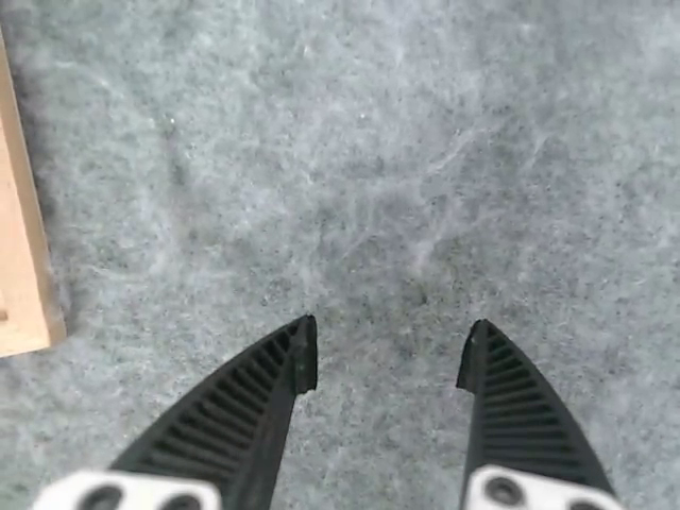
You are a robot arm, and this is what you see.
Of the two, pixel <510, 393> and pixel <578, 206>, which one is farther back? Answer in JSON.
Answer:
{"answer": "pixel <578, 206>"}
How far away from the viewer does pixel <62, 247> sit, in inches? Answer in JSON.
Answer:
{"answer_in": 5.6}
Checking: how far is pixel <220, 300> from pixel <62, 247>, in inches? Answer in JSON.
Answer:
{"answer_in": 1.9}
